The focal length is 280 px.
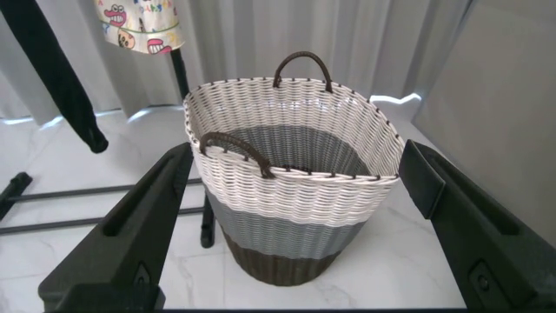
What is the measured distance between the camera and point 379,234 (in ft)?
2.901

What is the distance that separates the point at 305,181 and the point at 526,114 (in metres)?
0.867

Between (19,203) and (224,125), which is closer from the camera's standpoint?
(224,125)

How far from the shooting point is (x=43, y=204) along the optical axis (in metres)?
0.968

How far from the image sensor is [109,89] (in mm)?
1416

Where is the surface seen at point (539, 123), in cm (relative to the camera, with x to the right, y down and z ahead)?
(80.8, -10.3, 83.8)

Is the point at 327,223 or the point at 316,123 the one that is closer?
the point at 327,223

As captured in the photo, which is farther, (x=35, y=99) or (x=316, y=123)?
(x=35, y=99)

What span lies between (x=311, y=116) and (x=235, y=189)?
12.71 inches

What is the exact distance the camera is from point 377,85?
1583 mm

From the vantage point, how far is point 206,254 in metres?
0.842

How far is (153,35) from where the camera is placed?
0.526m

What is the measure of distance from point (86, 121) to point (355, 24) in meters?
1.207

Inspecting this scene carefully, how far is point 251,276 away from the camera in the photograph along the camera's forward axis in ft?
2.571

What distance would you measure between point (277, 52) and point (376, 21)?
493 mm

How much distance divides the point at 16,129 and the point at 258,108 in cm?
127.5

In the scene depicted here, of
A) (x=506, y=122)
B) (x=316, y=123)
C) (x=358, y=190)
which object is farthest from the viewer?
(x=506, y=122)

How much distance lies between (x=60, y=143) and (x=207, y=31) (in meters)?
0.817

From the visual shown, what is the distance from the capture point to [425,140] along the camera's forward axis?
4.194ft

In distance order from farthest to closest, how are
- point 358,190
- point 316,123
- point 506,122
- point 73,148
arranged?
point 73,148, point 506,122, point 316,123, point 358,190

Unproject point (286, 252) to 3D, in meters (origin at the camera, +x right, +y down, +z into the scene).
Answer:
(0.026, 0.218, 0.640)

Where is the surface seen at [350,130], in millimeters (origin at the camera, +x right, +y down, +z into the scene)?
(189, -65, 701)

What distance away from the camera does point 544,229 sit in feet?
2.734
